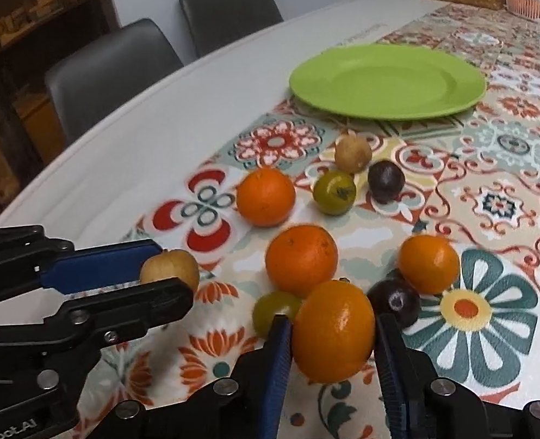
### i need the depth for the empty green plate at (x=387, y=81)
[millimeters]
348

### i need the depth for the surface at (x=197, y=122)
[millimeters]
382

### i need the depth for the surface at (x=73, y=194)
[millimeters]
347

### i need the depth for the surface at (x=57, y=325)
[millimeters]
87

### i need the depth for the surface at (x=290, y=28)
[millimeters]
639

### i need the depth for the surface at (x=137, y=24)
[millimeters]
800

